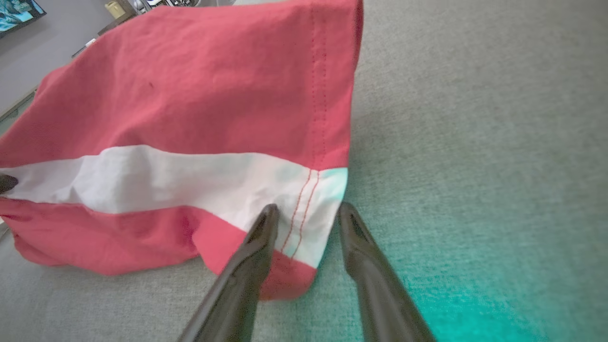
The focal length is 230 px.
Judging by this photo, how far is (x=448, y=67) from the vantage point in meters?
0.135

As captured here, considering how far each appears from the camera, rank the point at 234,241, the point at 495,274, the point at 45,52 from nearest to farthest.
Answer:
the point at 495,274 → the point at 234,241 → the point at 45,52

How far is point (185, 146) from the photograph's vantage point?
11.4cm

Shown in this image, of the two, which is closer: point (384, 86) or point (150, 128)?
point (150, 128)

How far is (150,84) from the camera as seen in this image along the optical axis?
4.55 inches

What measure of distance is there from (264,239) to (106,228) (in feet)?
0.413

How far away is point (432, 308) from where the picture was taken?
0.082 meters

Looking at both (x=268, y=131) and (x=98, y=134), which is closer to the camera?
(x=268, y=131)

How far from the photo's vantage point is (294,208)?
104 millimetres

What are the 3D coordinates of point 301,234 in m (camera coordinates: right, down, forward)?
(-0.001, 0.027, 0.101)

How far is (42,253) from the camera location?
0.544 ft

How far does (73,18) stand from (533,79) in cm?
348.9

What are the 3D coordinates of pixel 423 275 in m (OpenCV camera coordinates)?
(0.045, 0.039, 0.088)

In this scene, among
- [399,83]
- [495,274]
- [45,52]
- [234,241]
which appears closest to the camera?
[495,274]

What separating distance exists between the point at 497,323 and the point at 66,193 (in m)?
0.243

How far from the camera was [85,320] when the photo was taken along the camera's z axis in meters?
0.143

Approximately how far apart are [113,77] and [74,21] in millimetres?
3299

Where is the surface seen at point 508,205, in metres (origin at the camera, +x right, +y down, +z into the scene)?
(0.077, 0.013, 0.088)

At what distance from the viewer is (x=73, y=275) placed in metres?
0.163

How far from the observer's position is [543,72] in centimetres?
11.1

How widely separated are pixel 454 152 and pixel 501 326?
67 millimetres

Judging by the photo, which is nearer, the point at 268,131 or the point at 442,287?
the point at 442,287

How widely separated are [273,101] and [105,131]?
11.8 centimetres
